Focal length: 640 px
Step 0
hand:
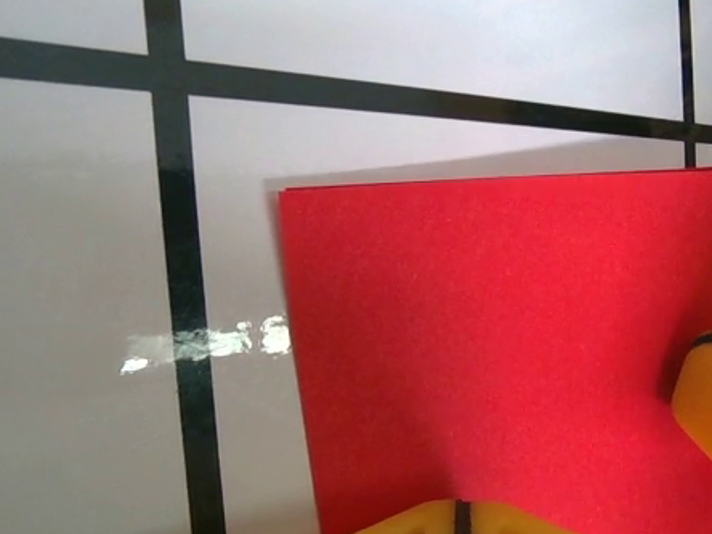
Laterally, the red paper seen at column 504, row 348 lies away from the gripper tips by 0.7 cm right.
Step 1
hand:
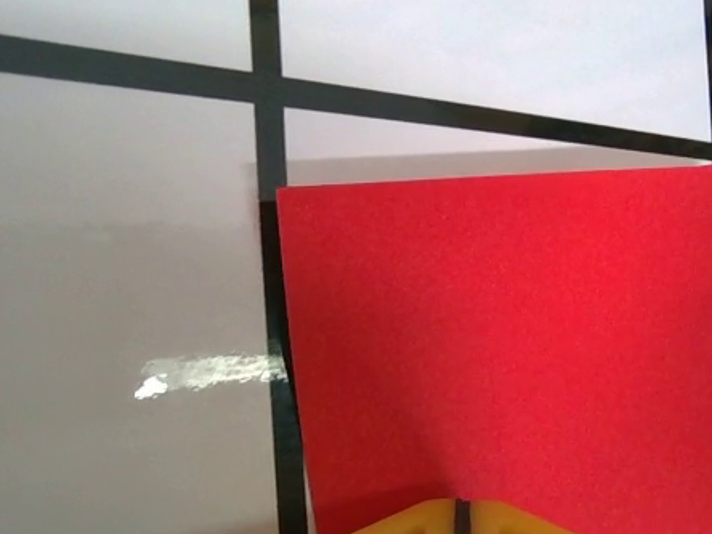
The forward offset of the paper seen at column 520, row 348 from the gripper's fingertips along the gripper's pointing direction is 2.1 cm.
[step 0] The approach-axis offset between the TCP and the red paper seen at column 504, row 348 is 1.7 cm.
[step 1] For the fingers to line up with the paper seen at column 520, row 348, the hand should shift 1.0 cm right.
